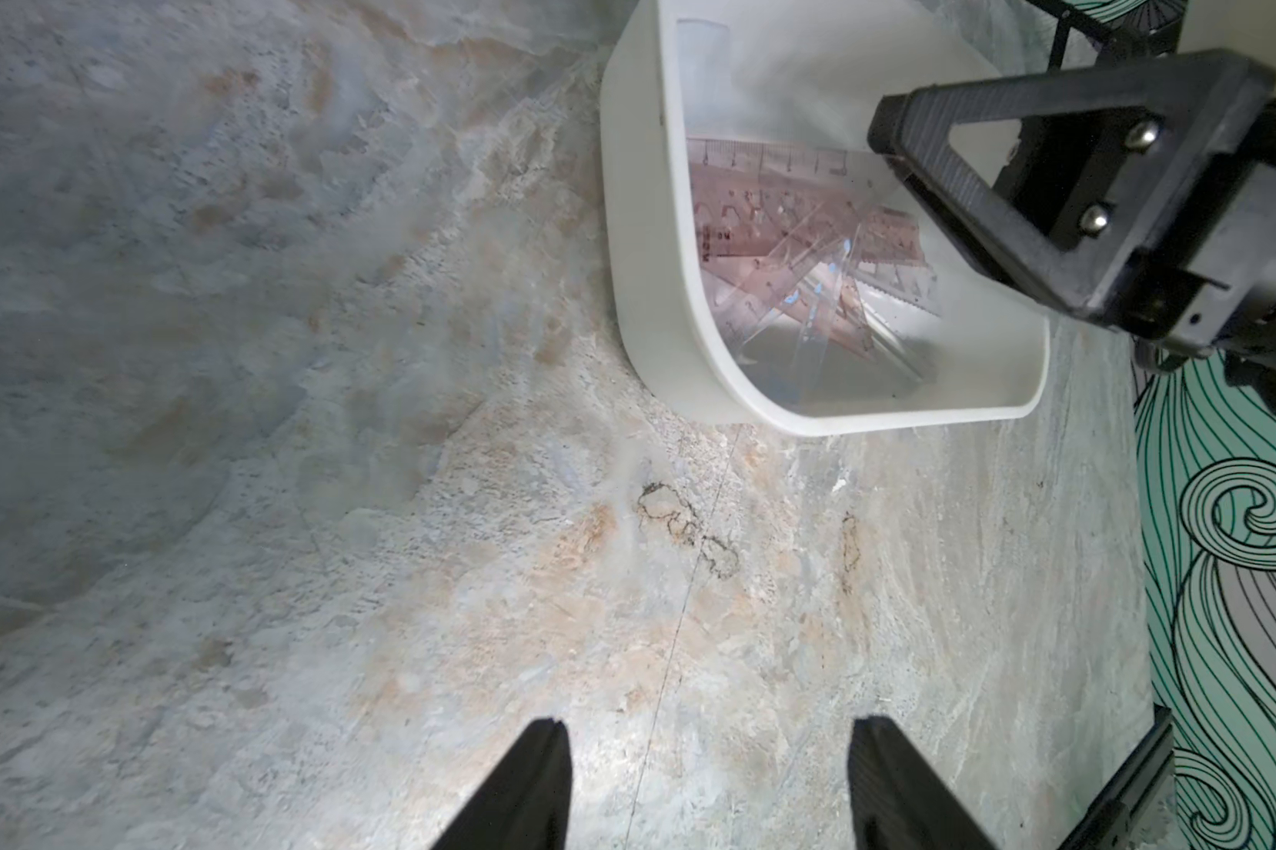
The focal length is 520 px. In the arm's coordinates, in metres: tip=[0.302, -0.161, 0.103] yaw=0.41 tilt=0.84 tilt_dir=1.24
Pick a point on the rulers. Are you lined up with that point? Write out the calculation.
Rulers: at (781, 219)
Going straight down, the gripper lands at: (536, 641)
Error right in the image: about 0.103 m
Error up in the image: about 0.167 m
Image right, in the arm's axes = (cos(yaw), sin(yaw)) = (cos(0.41), sin(0.41)) = (0.917, 0.399)
Image up, in the arm's axes = (-sin(yaw), cos(yaw)) = (-0.399, 0.917)
Move = error right * image right + error up * image up = 0.103 * (0.917, 0.399) + 0.167 * (-0.399, 0.917) = (0.028, 0.194) m
New position = tip + move = (0.302, -0.161) + (0.028, 0.194) = (0.330, 0.033) m
Length of the move = sqrt(0.028^2 + 0.194^2) = 0.196 m
Lined up (within 0.02 m)? 0.196 >= 0.02, so no
